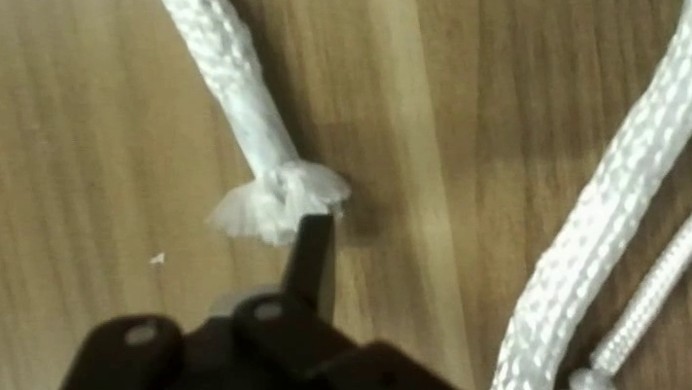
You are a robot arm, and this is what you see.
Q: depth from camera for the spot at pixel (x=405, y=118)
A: 169 millimeters
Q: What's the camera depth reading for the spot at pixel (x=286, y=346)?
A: 109 millimeters
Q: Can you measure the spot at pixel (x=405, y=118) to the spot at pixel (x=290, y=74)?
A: 30 millimeters
